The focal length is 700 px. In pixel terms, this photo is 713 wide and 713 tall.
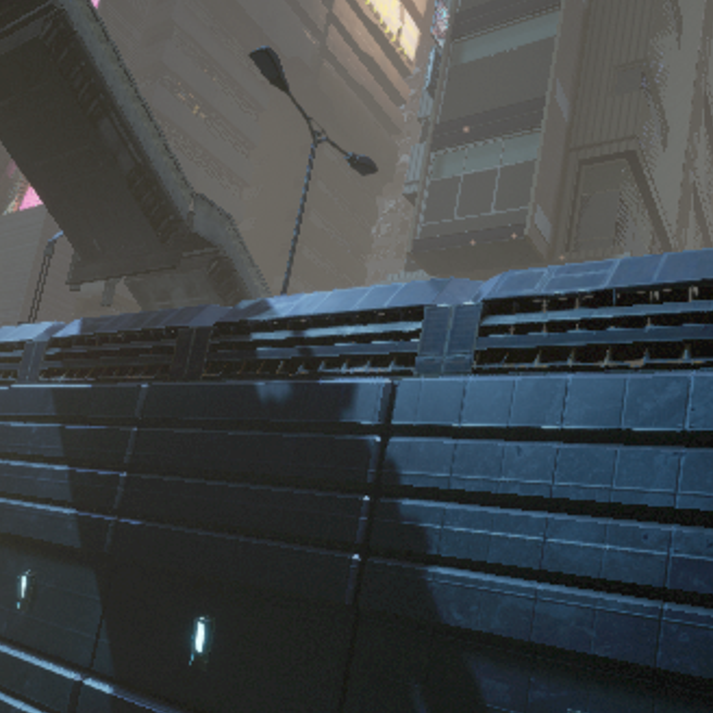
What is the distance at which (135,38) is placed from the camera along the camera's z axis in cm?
4993

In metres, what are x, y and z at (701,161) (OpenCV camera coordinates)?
(21.03, -11.36, 45.33)

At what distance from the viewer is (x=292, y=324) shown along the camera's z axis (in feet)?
44.6

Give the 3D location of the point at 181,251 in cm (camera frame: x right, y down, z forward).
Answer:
(-515, -291, 2152)

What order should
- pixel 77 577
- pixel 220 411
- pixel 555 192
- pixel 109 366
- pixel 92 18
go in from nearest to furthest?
1. pixel 220 411
2. pixel 77 577
3. pixel 109 366
4. pixel 92 18
5. pixel 555 192

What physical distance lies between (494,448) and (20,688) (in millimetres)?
11205

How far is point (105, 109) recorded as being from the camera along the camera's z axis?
65.1 feet

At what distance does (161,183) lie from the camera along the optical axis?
20.6 metres

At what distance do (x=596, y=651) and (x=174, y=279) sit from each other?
63.6 ft

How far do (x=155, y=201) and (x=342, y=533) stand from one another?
13.8m

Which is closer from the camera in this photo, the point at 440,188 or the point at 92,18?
the point at 92,18

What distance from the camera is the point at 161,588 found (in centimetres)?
1251

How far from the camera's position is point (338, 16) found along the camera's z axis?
62429mm

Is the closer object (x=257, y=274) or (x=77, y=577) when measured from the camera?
(x=77, y=577)

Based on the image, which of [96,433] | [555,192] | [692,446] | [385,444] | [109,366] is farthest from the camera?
[555,192]

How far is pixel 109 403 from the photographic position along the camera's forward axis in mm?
14975

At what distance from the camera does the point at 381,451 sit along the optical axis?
10790 mm

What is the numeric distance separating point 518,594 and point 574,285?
4623 millimetres

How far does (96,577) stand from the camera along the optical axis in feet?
44.8

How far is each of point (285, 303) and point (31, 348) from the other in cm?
817

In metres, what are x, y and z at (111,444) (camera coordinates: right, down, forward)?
(-5.10, 1.90, 14.46)

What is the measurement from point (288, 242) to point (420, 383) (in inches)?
2022
